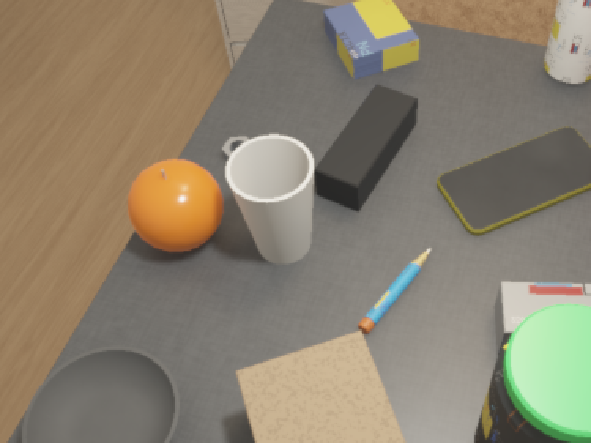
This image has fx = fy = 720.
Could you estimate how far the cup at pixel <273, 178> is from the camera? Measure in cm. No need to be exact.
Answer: 59 cm
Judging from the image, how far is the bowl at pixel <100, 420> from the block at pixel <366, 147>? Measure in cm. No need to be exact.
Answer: 30 cm
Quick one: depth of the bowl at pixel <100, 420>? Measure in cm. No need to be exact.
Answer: 54 cm
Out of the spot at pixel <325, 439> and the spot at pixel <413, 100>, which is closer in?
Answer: the spot at pixel <325, 439>
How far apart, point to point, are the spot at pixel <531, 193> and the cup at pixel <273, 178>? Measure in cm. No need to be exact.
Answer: 22 cm
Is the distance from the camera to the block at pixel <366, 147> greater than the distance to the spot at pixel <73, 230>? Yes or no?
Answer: no
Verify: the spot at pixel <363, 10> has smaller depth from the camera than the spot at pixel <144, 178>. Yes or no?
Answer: no
